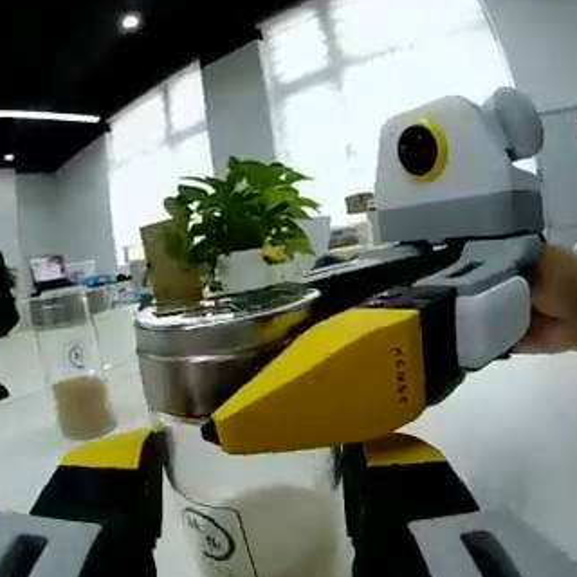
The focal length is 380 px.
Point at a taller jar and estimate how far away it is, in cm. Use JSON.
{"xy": [262, 516], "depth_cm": 8.4}
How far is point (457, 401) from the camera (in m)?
0.248
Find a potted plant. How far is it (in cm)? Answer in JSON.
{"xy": [233, 228], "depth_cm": 90.9}
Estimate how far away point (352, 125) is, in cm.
237.3
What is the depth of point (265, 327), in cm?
8.8
